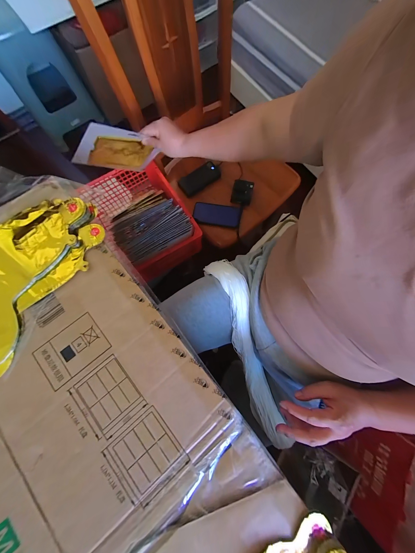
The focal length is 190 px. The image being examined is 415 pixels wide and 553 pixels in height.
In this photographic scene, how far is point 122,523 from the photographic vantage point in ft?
0.765

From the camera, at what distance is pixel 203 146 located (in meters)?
0.417

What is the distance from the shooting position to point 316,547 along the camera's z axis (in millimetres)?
223

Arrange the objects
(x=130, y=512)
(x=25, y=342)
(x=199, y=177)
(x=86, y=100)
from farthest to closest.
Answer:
(x=86, y=100)
(x=199, y=177)
(x=25, y=342)
(x=130, y=512)

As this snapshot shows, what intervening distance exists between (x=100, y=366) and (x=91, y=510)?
6.40 inches

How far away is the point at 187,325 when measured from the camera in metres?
0.383

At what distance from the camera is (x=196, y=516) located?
234 mm

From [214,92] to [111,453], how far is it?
2464 millimetres

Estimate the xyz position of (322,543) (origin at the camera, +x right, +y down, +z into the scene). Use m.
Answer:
(0.136, 0.316, 0.225)

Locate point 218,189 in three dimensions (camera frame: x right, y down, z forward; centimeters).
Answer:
(4.3, -33.4, 73.1)

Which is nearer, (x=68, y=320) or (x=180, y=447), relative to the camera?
(x=180, y=447)

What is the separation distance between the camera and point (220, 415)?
261mm

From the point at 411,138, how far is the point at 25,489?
1.741ft

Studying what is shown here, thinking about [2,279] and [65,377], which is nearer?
[65,377]

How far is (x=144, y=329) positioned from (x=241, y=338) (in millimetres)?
216

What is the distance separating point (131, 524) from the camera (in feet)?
0.762

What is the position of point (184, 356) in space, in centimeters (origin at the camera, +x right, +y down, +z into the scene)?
(-3.3, 11.6, 27.7)

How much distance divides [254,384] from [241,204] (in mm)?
575

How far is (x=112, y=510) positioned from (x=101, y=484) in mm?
32

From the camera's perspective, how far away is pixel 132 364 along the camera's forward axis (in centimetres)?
27.2

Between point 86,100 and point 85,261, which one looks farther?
point 86,100

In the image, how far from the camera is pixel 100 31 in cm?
40.9

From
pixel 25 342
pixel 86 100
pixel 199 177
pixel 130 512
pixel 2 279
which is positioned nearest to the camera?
pixel 130 512
